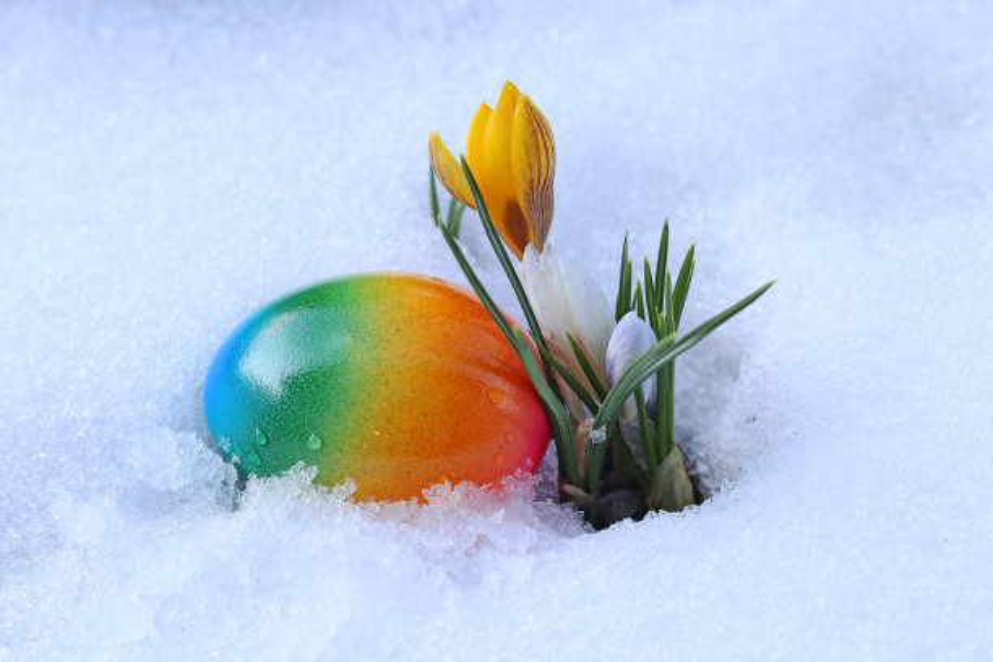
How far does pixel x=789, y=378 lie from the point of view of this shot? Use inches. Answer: It's about 11.3 in away.
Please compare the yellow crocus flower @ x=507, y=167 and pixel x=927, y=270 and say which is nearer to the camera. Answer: That would be the yellow crocus flower @ x=507, y=167.
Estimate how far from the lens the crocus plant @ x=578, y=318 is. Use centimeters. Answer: That's 26.2 cm.
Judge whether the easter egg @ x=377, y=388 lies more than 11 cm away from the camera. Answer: yes
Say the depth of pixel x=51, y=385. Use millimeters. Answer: I'd estimate 287 mm.
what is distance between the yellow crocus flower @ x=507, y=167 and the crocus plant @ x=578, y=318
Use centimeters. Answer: That's roughly 2.8 cm.
